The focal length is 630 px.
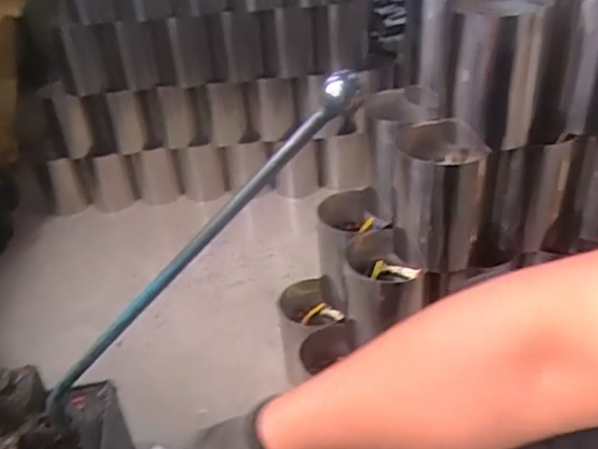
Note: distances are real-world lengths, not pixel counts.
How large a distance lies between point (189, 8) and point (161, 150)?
1.150 ft

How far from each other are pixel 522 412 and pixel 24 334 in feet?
3.44

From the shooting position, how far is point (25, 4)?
1.63 metres

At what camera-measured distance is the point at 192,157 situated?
1.57 metres

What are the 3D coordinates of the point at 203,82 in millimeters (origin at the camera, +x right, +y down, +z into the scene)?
(-221, -328, 1445)

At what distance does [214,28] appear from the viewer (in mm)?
1370

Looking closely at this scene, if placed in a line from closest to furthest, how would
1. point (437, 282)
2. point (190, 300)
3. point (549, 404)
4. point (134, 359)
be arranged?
1. point (549, 404)
2. point (437, 282)
3. point (134, 359)
4. point (190, 300)

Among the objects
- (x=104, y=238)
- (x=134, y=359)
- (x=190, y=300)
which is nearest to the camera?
(x=134, y=359)

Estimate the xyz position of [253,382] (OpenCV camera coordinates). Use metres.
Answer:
(-0.081, 0.279, 1.108)

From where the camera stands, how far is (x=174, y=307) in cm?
128.3

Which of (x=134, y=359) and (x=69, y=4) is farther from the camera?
(x=69, y=4)

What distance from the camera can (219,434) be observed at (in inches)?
21.71

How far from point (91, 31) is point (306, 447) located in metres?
1.18

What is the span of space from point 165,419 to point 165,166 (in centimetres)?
71.5

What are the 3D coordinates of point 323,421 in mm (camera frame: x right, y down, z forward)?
(18, 144, 458)

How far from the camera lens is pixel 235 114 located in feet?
4.84

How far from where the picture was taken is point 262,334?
1.20 metres

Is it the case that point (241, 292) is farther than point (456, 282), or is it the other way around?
point (241, 292)

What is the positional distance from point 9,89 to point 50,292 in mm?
735

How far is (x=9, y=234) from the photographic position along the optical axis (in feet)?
4.91

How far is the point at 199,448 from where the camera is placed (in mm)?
563

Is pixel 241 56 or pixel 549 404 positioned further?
pixel 241 56

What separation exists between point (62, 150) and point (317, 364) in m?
0.91
